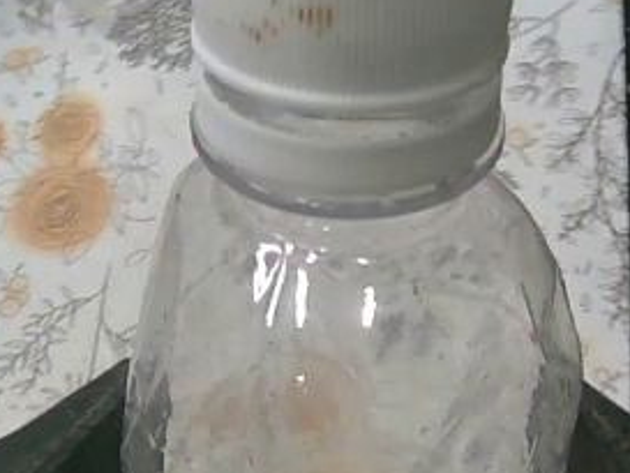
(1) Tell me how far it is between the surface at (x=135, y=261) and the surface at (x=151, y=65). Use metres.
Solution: Close to 0.101 m.
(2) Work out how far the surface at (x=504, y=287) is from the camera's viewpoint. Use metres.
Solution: Looks like 0.100 m.
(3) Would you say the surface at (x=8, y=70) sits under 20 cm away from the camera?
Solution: no
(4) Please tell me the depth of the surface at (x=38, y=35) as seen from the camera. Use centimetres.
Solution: I'd estimate 44.0 cm.
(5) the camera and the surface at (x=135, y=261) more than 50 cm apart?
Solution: no
